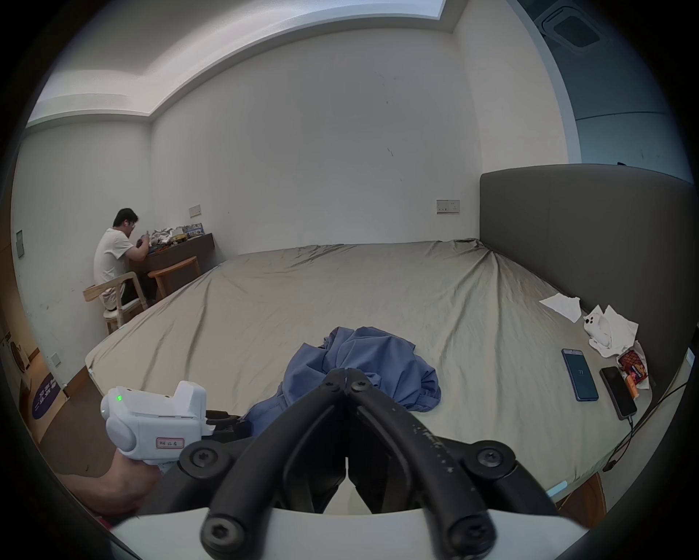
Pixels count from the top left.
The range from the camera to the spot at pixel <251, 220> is 1.53 m.
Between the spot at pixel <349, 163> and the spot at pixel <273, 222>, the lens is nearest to the spot at pixel <349, 163>.
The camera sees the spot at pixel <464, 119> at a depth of 1.03 m.
